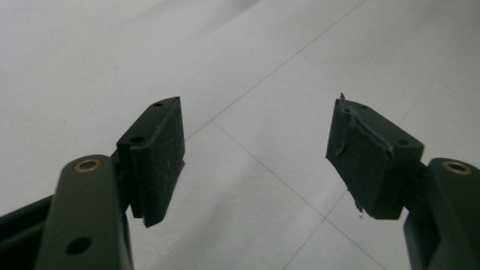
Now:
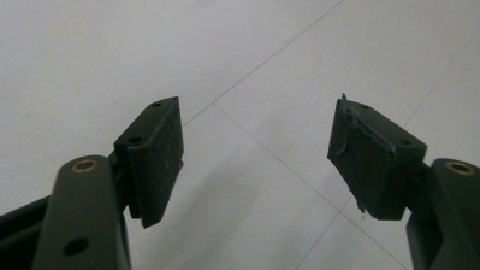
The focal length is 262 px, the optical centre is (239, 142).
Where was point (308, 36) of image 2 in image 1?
[299, 59]
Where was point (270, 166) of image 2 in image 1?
[261, 177]
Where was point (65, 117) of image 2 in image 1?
[80, 133]
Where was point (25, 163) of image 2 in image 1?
[45, 174]
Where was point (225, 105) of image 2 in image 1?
[222, 122]
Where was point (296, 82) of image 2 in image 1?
[287, 101]
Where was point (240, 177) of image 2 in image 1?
[234, 187]
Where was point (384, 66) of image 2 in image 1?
[368, 86]
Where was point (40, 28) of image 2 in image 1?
[60, 55]
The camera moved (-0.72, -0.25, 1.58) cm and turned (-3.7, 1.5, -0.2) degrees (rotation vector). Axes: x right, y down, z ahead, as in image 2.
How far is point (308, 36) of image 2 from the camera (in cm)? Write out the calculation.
In image 1: (299, 59)
Lens distortion: small
With the camera's turn undone = (299, 59) rotated by (3.7, -1.5, 0.2) degrees = (293, 41)
Parallax in x = 293 - 308 = -15 px
Pixels from centre = 293 - 239 = 54 px
Depth = (focal length * move right - pixels from centre * move ahead) / parallax = (262 * (-0.72) - 54 * 1.58) / (-15) = (-188.64 - 85.32) / (-15) = -273.96 / (-15) = 18.3 cm
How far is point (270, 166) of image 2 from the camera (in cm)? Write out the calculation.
In image 1: (261, 177)
Lens distortion: small
With the camera's turn undone = (261, 177) rotated by (3.7, -1.5, 0.2) degrees = (254, 160)
Parallax in x = 254 - 270 = -16 px
Pixels from centre = 254 - 239 = 15 px
Depth = (focal length * move right - pixels from centre * move ahead) / parallax = (262 * (-0.72) - 15 * 1.58) / (-16) = (-188.64 - 23.7) / (-16) = -212.34 / (-16) = 13.3 cm
